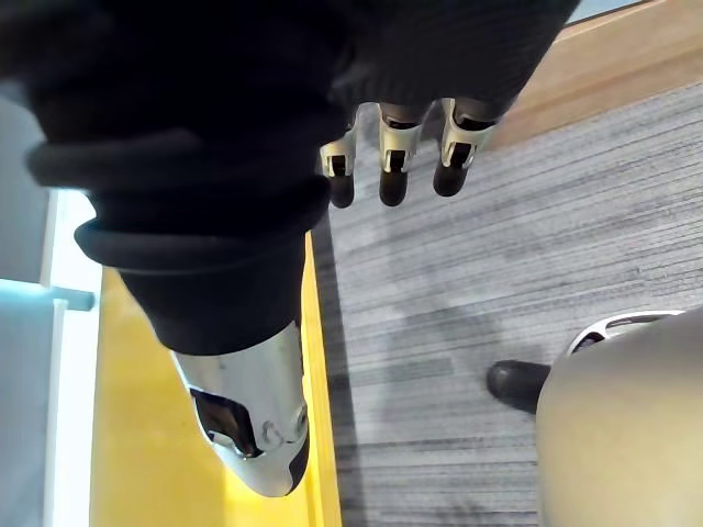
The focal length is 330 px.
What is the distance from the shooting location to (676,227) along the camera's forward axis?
0.477 metres

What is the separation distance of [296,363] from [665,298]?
610 mm

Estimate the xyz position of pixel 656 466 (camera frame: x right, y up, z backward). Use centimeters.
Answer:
(8.5, -5.1, -8.9)

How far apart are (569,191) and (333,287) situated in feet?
1.448

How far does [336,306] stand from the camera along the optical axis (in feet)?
2.189

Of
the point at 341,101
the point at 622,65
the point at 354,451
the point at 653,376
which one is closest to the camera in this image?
the point at 341,101

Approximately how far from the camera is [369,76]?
61 mm

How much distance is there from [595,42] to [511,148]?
19.2 centimetres

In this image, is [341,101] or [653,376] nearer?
[341,101]

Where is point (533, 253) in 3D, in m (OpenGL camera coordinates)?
(0.310, 0.038, -0.544)

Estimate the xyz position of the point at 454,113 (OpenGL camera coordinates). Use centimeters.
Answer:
(3.8, 5.6, -11.5)

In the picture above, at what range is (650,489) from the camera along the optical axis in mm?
88

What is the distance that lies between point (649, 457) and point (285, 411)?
0.333 ft

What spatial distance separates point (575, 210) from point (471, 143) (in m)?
0.517

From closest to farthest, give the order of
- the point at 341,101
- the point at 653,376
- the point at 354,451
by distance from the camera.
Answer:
1. the point at 341,101
2. the point at 653,376
3. the point at 354,451

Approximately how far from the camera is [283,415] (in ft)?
0.221

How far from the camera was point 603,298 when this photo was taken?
1.621 ft

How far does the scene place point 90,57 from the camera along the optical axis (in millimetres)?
40

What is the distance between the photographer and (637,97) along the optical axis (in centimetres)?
51.5

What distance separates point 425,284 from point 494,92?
55.1 cm

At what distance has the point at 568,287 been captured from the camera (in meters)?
0.514

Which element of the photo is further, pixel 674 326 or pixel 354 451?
pixel 354 451

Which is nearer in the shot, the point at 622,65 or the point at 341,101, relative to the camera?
the point at 341,101
